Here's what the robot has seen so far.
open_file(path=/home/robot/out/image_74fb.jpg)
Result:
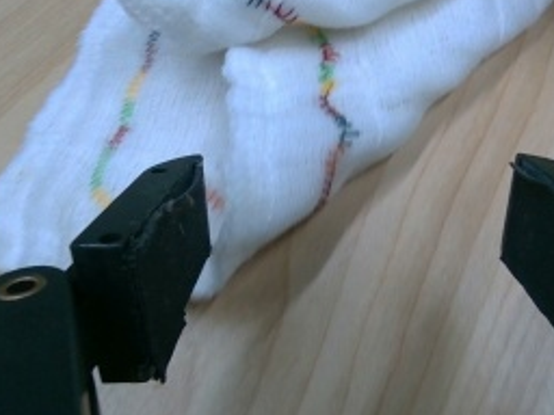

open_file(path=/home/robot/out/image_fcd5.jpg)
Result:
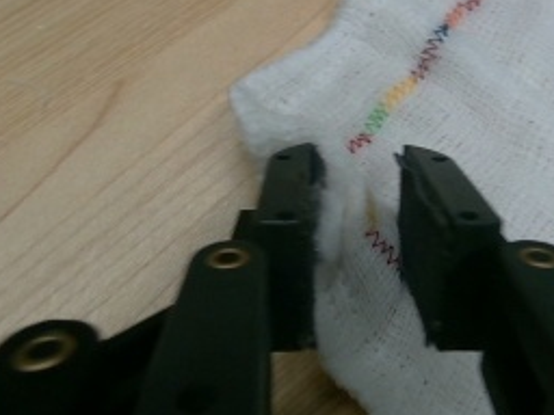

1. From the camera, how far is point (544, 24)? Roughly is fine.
Close to 13 cm.
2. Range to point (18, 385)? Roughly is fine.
Somewhere near 6 cm.
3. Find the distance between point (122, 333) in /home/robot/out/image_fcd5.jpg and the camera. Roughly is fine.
The camera is 7 cm from point (122, 333) in /home/robot/out/image_fcd5.jpg.
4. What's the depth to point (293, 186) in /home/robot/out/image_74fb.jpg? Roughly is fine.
12 cm.
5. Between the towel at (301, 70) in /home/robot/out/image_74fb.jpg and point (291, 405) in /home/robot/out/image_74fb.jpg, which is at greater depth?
The towel at (301, 70) in /home/robot/out/image_74fb.jpg, it's more distant.
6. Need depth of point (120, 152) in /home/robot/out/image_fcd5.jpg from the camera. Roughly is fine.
That's 12 cm.
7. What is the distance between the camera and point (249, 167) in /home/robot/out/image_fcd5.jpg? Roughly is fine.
I'd estimate 12 cm.
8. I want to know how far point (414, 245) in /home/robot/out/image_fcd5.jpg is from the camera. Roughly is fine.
It's 9 cm away.
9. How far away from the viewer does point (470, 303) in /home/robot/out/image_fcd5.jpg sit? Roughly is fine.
Approximately 8 cm.
